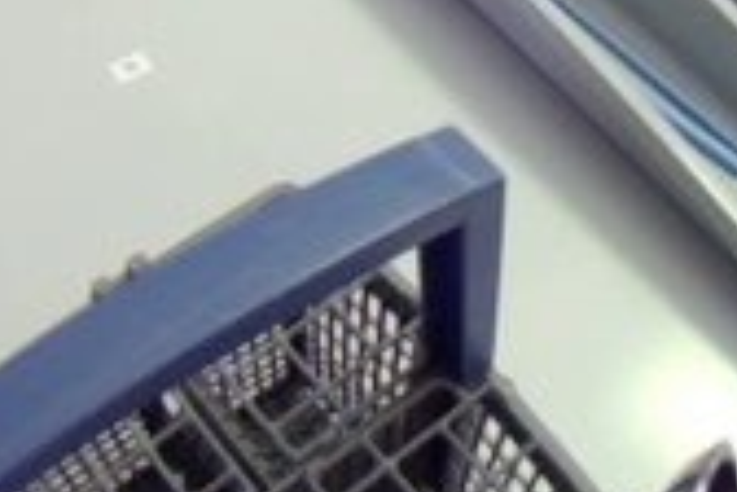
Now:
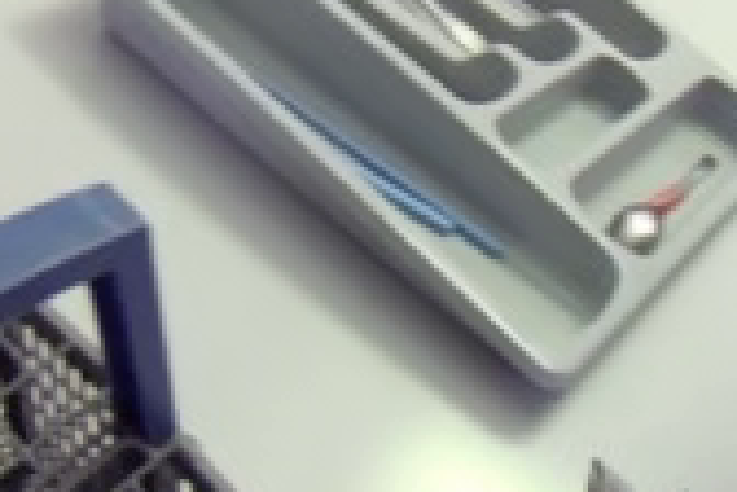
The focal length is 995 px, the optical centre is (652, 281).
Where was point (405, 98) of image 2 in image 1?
[708, 27]
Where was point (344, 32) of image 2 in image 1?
out of view
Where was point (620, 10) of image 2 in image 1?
out of view
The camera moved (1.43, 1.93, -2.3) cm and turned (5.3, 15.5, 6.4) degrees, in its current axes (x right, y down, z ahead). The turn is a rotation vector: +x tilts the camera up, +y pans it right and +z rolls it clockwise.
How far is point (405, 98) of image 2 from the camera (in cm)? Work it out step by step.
Same point in image 1: (708, 27)
Lens distortion: too large to triangulate
Depth ≈ 50.1 cm
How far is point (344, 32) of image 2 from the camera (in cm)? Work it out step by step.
Same point in image 1: out of view, so can't triangulate
Depth ≈ 49.9 cm
